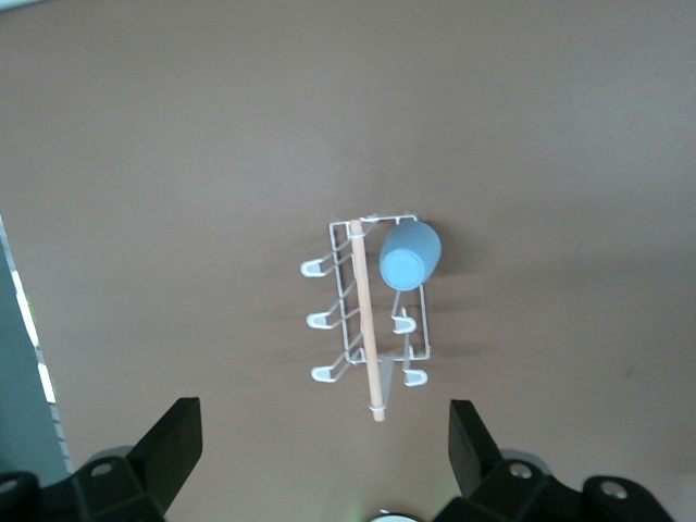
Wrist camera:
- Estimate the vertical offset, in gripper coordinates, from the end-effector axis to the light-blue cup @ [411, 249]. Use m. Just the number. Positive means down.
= -0.052
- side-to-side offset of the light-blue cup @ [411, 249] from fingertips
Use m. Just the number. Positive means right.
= +0.079
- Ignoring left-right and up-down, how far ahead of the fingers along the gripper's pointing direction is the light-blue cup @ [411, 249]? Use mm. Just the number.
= 331
